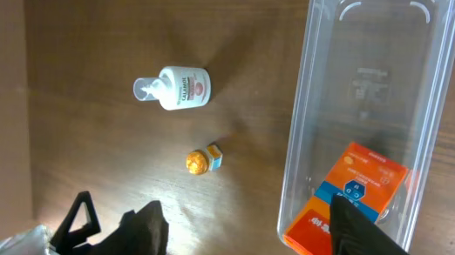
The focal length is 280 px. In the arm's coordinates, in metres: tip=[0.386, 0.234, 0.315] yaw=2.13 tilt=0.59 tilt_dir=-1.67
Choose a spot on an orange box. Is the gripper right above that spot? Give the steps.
Orange box: pixel (365, 177)
Spot straight below the gripper: (349, 121)
Error right in the image ≈ 0.027 m
Error up in the image ≈ -0.053 m
Image right, in the arm's axes = (cos(yaw), sin(yaw)) = (cos(2.13), sin(2.13)) = (-0.531, 0.848)
Image up, in the arm's axes = (-sin(yaw), cos(yaw)) = (-0.848, -0.531)
Move = error right * image right + error up * image up = 0.027 * (-0.531, 0.848) + (-0.053) * (-0.848, -0.531) = (0.031, 0.051) m
Target = tip + move = (0.386, 0.234) + (0.031, 0.051) = (0.417, 0.285) m
Distance to move = sqrt(0.031^2 + 0.051^2) = 0.060 m
Lined up (within 0.02 m)? 0.060 >= 0.02, so no
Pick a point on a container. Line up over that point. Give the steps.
Container: pixel (387, 7)
Spot straight below the gripper: (349, 121)
Error right in the image ≈ 0.039 m
Error up in the image ≈ 0.144 m
Image right, in the arm's axes = (cos(yaw), sin(yaw)) = (cos(2.13), sin(2.13)) = (-0.531, 0.848)
Image up, in the arm's axes = (-sin(yaw), cos(yaw)) = (-0.848, -0.531)
Move = error right * image right + error up * image up = 0.039 * (-0.531, 0.848) + 0.144 * (-0.848, -0.531) = (-0.143, -0.043) m
Target = tip + move = (0.386, 0.234) + (-0.143, -0.043) = (0.243, 0.191) m
Distance to move = sqrt((-0.143)^2 + (-0.043)^2) = 0.149 m
Lined up before moving (within 0.02 m)? 0.149 >= 0.02, so no
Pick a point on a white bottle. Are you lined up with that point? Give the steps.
White bottle: pixel (181, 87)
Spot straight below the gripper: (349, 121)
Error right in the image ≈ -0.219 m
Error up in the image ≈ 0.044 m
Image right, in the arm's axes = (cos(yaw), sin(yaw)) = (cos(2.13), sin(2.13)) = (-0.531, 0.848)
Image up, in the arm's axes = (-sin(yaw), cos(yaw)) = (-0.848, -0.531)
Move = error right * image right + error up * image up = -0.219 * (-0.531, 0.848) + 0.044 * (-0.848, -0.531) = (0.079, -0.209) m
Target = tip + move = (0.386, 0.234) + (0.079, -0.209) = (0.465, 0.025) m
Distance to move = sqrt(0.079^2 + (-0.209)^2) = 0.223 m
Lined up (within 0.02 m)? 0.223 >= 0.02, so no
